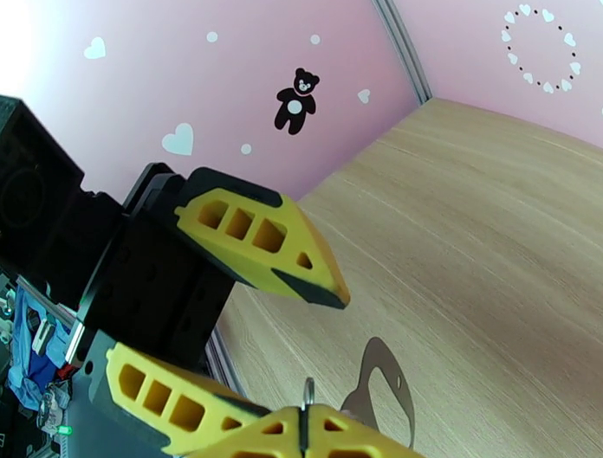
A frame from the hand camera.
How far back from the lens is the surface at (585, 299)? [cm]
32.2 cm.

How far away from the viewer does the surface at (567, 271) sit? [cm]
36.0 cm.

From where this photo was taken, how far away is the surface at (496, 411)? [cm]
30.1 cm.

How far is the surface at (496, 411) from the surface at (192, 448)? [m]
0.338 m.

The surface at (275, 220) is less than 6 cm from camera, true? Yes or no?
No.

